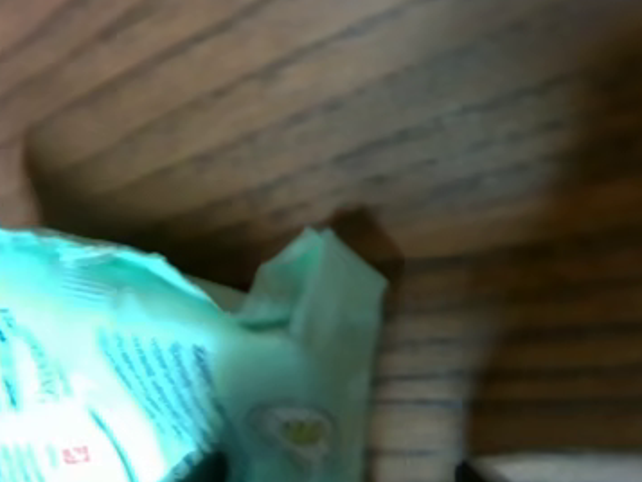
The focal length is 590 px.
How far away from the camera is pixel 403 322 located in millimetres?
96

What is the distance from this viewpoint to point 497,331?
9.1cm

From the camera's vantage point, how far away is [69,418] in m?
0.103

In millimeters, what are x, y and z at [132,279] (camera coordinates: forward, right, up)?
(93, -30, -6)

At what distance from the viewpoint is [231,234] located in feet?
0.341

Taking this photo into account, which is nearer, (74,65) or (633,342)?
(633,342)

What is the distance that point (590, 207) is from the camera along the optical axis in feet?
0.264

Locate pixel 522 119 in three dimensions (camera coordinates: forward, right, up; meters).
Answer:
(0.081, 0.028, 0.017)

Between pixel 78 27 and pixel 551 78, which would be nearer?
pixel 551 78

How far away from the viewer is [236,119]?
0.097 m

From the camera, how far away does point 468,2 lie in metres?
0.079

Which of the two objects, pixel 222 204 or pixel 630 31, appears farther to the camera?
pixel 222 204

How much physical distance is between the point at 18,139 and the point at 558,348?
105 millimetres

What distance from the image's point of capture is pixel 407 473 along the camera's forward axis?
10.5cm

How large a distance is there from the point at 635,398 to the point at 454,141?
0.048 m

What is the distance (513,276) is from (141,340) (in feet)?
0.190

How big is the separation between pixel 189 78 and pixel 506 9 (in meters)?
0.050

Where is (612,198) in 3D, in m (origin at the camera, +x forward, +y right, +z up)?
(0.079, 0.040, 0.006)

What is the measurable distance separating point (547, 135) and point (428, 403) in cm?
4.8

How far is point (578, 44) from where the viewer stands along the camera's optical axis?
0.075 meters
